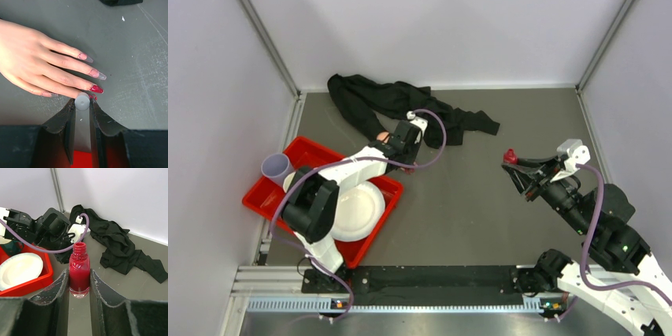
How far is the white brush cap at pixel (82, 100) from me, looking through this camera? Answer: approx. 126 mm
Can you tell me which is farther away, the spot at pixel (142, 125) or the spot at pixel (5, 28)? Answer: the spot at pixel (142, 125)
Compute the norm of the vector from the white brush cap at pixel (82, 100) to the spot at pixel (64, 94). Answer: approx. 75 mm
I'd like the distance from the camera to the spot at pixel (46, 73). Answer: approx. 179 mm
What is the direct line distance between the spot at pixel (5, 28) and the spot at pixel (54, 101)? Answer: approx. 122 mm
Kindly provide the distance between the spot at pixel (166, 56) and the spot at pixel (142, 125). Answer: approx. 106 mm
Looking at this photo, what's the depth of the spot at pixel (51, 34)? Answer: approx. 200 mm
